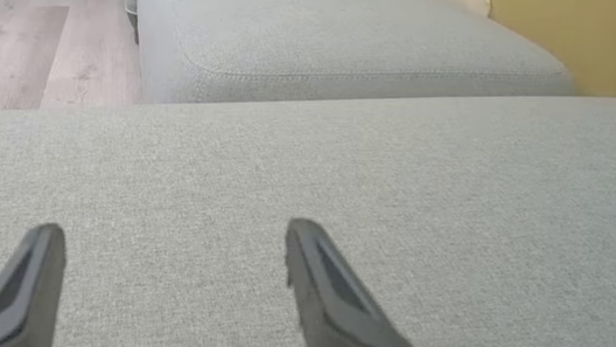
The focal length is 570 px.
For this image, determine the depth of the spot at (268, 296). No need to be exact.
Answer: 28 cm
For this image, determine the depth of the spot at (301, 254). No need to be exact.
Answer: 10 cm
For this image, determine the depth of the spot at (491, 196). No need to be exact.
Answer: 39 cm
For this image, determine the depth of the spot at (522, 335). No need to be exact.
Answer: 29 cm
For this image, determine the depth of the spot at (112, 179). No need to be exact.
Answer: 35 cm
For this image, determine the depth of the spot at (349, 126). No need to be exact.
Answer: 47 cm
